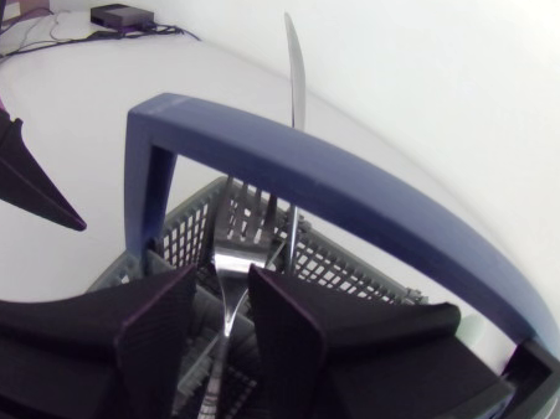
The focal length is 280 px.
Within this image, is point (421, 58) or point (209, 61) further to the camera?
point (209, 61)

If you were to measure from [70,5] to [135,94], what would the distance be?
1.257 m

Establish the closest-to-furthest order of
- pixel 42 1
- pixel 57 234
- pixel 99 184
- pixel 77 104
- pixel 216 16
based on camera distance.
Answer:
pixel 57 234 → pixel 99 184 → pixel 77 104 → pixel 216 16 → pixel 42 1

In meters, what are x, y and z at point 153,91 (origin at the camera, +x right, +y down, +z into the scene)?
(-0.219, -0.213, 0.434)

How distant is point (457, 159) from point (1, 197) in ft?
2.226

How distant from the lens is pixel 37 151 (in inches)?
10.75

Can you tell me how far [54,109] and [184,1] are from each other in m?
0.539

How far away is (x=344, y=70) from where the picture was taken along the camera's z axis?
0.538 meters

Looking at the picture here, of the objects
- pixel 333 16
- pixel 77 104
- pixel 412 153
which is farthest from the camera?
pixel 412 153

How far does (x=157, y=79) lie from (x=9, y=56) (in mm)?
507

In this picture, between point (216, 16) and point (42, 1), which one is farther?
point (42, 1)

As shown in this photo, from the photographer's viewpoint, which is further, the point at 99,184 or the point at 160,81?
the point at 160,81

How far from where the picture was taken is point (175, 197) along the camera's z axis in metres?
0.306

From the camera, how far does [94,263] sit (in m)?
0.224

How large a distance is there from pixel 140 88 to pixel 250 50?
1.054 feet

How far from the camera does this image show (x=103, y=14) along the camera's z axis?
0.588 meters

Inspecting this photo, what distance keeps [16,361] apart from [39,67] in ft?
2.309

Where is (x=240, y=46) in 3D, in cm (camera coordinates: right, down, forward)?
(-8.6, -41.7, 63.2)

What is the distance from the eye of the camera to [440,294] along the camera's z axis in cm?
34.2

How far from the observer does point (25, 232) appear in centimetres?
20.7

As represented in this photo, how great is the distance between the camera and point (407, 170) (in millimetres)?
520

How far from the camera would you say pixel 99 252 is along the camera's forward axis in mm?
233

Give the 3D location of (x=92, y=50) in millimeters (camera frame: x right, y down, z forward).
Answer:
(-441, -397, 496)
